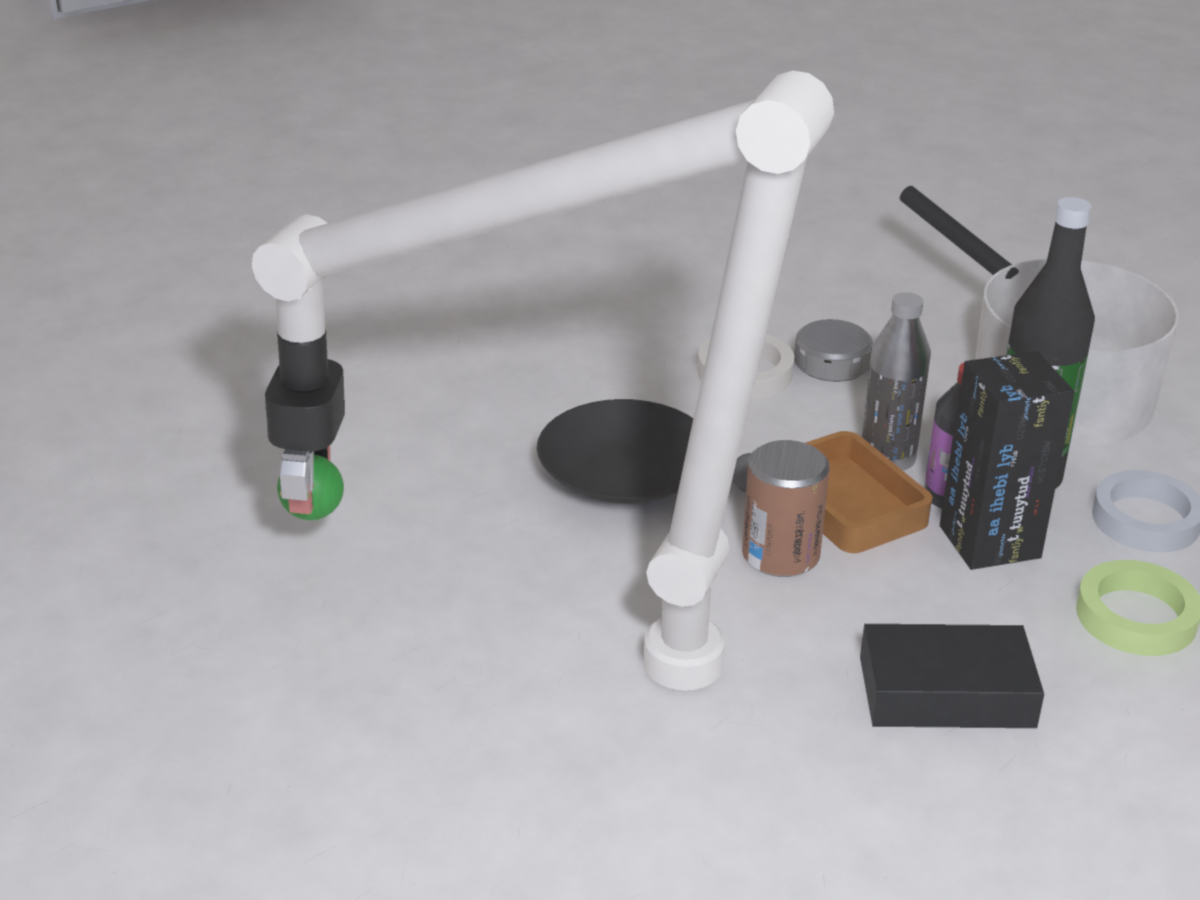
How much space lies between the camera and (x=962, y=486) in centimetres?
159.2

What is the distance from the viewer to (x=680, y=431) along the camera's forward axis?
1.754m

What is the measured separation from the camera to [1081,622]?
1.539m

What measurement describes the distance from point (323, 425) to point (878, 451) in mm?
571

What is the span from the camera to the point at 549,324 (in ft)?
6.466

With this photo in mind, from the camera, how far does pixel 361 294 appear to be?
6.643ft

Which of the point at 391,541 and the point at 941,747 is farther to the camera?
the point at 391,541

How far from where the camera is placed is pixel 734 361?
127.3 centimetres

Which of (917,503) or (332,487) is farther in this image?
(917,503)

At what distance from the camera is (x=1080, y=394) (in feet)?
5.707

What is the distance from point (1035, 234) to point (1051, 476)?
2.276 ft

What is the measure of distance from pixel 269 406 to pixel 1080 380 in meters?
0.769

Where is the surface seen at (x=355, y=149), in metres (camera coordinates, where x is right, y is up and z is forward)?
(-0.339, 0.416, 2.362)

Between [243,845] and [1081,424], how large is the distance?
0.952m

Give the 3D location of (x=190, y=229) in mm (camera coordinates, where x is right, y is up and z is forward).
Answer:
(-519, 279, 2158)

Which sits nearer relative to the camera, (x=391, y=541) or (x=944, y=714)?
(x=944, y=714)

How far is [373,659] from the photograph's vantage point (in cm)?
149.0

